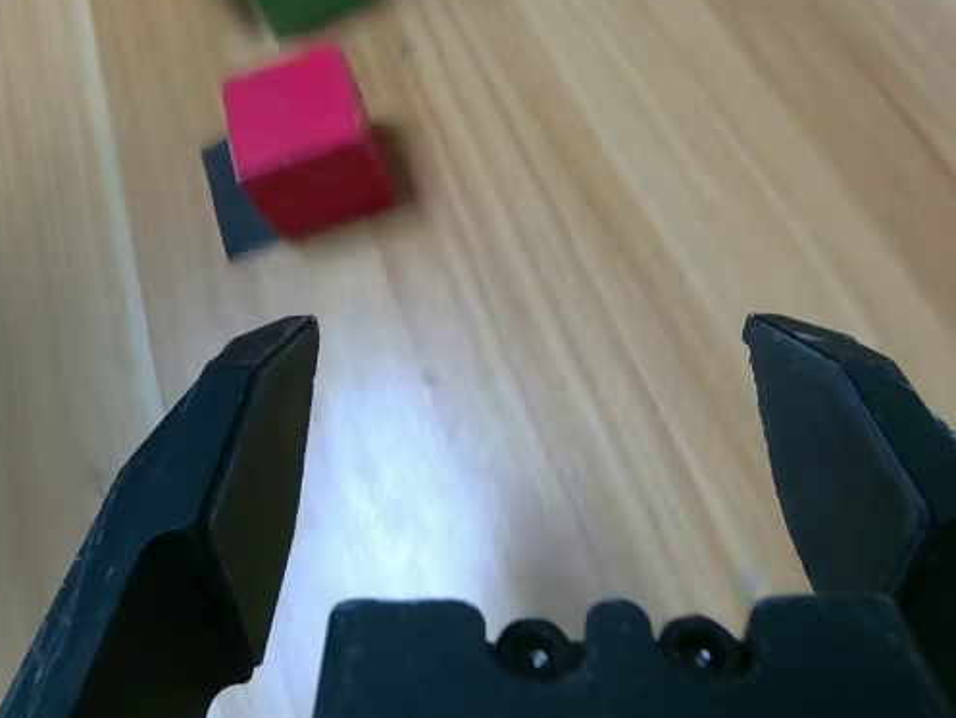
- the red block width estimate (centimetres): 4.0
